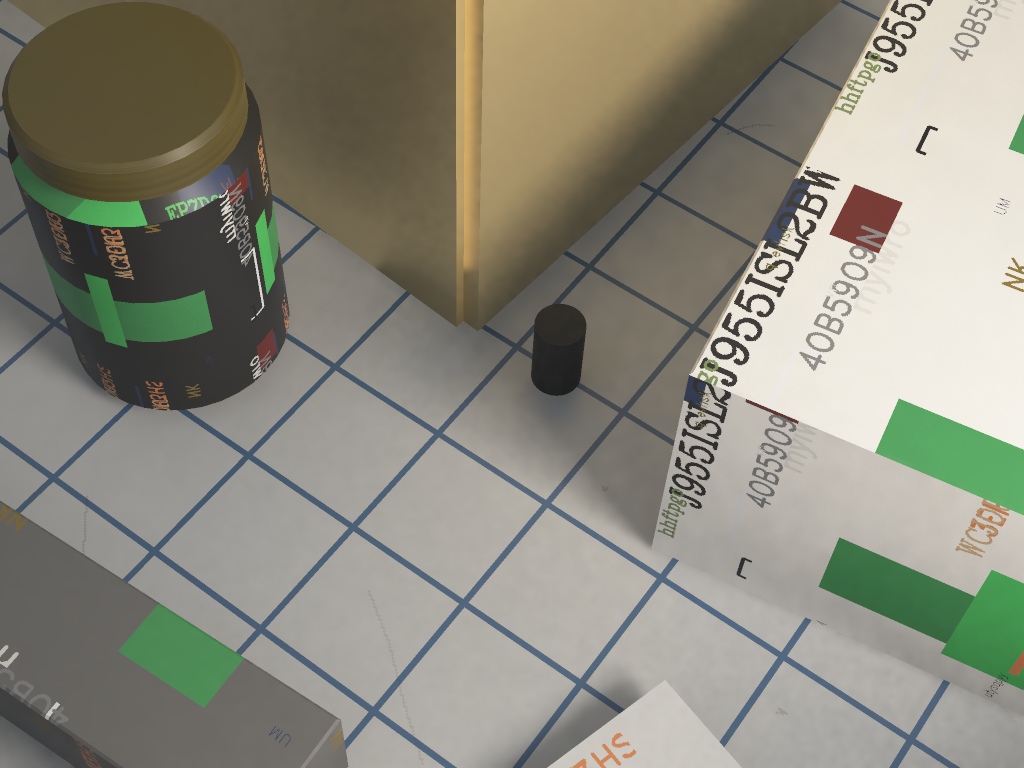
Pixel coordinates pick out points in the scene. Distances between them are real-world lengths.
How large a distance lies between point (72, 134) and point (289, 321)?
4.99 inches

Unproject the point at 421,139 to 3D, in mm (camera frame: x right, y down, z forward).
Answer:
(-27, -72, 461)

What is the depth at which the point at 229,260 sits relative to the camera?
44.9 centimetres

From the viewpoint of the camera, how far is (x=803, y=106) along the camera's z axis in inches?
23.01

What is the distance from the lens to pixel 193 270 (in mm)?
442

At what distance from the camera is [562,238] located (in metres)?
0.534

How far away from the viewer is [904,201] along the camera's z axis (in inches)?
17.08

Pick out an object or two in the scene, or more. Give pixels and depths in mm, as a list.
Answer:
- jar (150, 201): 420 mm

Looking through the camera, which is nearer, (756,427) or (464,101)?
(756,427)

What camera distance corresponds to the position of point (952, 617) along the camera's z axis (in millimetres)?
429

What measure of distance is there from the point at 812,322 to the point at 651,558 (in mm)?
103

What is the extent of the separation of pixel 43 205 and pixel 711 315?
22.2 centimetres

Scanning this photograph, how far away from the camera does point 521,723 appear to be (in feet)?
1.463

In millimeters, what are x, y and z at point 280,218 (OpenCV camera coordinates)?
(-81, -58, 547)

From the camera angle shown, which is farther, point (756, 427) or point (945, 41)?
point (945, 41)

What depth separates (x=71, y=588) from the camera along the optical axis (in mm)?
427

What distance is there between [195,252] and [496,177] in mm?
92

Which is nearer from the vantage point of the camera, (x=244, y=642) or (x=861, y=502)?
(x=861, y=502)
